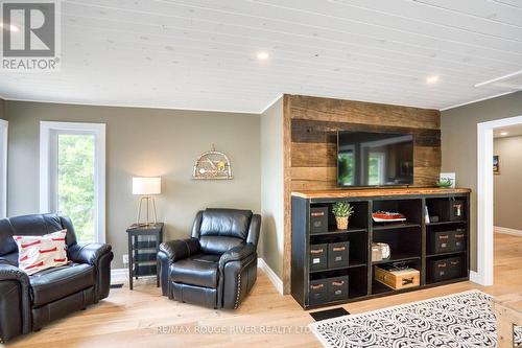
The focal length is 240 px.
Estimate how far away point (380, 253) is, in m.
3.004
